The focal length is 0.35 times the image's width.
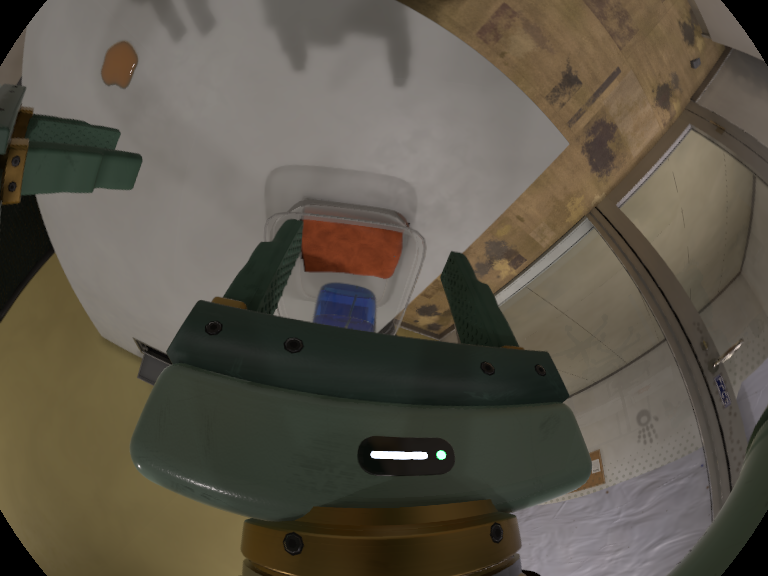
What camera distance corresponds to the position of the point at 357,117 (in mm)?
245

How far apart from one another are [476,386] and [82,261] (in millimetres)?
894

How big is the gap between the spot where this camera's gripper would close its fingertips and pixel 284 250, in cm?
5.6

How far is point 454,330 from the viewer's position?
71.56 inches

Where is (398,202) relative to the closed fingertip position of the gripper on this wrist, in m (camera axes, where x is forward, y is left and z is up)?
(0.175, -0.023, 0.086)

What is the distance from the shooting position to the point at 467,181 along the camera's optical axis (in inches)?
11.79

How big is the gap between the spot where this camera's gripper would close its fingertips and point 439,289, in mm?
1469

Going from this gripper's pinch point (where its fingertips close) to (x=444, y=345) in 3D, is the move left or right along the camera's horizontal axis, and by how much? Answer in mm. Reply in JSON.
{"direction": "right", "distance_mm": 21}

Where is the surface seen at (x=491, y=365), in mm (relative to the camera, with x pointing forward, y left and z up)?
(68, -30, -21)

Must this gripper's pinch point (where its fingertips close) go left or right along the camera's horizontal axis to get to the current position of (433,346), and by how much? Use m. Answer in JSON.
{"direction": "right", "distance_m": 0.018}

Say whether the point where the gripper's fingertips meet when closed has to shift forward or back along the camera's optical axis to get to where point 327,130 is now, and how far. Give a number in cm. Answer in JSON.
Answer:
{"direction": "forward", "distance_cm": 10.4}

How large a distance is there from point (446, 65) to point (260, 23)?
0.198 meters

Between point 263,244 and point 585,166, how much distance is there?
141.4cm

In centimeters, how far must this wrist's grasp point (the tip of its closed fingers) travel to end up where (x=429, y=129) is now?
19.1

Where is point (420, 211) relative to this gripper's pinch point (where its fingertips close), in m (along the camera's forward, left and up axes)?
(0.184, -0.052, 0.077)

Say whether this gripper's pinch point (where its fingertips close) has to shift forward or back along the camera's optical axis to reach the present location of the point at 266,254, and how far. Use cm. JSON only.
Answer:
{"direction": "back", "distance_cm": 4.7}

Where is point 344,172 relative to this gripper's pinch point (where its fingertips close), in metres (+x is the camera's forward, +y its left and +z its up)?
(0.144, 0.042, 0.115)

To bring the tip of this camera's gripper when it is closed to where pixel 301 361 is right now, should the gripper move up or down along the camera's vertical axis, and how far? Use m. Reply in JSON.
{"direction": "down", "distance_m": 0.038}

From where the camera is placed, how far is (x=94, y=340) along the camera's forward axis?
67.4cm

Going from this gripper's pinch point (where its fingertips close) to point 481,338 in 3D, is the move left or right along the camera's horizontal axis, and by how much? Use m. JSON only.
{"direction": "right", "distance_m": 0.045}
